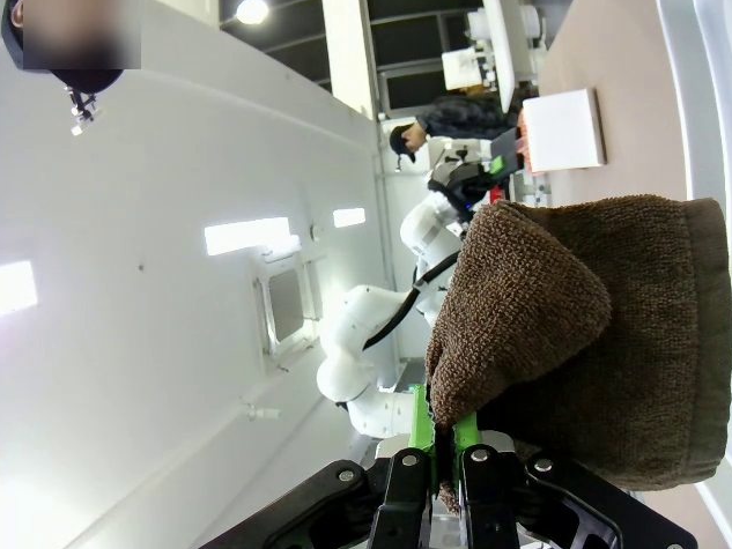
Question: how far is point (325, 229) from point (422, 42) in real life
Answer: About 3.39 meters

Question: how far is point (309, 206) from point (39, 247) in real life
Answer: About 2.81 meters

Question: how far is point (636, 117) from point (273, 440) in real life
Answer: About 3.17 meters

